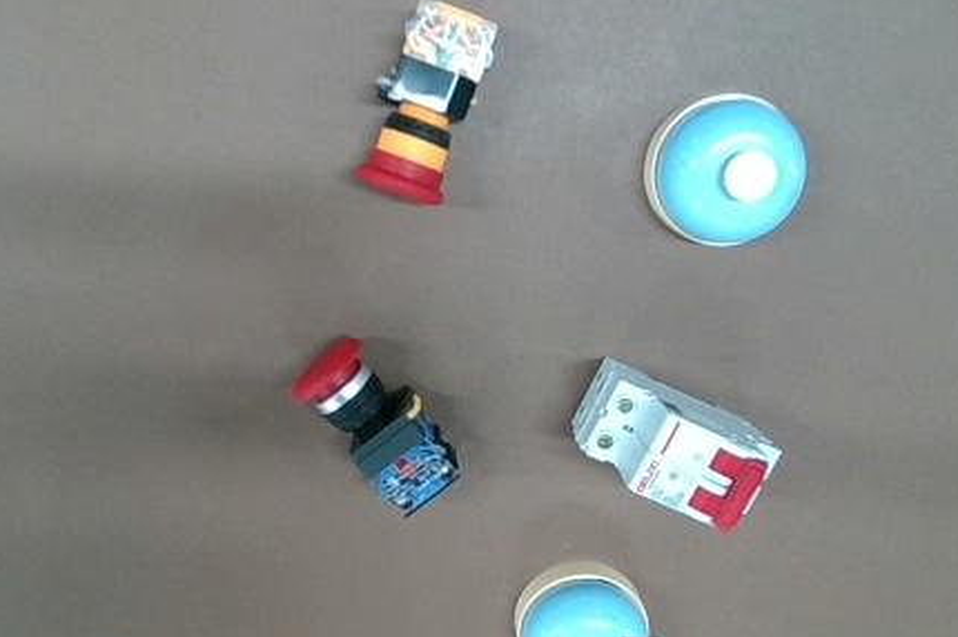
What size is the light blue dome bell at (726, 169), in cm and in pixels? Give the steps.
Physical span ≈ 6.2 cm
Edges: (653, 206), (798, 134)
Span in pixels = sqrt((798 - 653)^2 + (206 - 134)^2) = 162 px
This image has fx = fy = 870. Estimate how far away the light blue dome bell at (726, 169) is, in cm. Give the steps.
Distance = focal length * physical span / span in pixels = 870 * 6.2 / 162 = 33.3 cm
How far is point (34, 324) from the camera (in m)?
0.40
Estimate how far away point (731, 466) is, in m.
0.34
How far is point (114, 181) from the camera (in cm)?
38.0
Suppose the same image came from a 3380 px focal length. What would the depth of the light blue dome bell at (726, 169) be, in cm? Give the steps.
Distance = focal length * physical span / span in pixels = 3380 * 6.2 / 162 = 129.4 cm
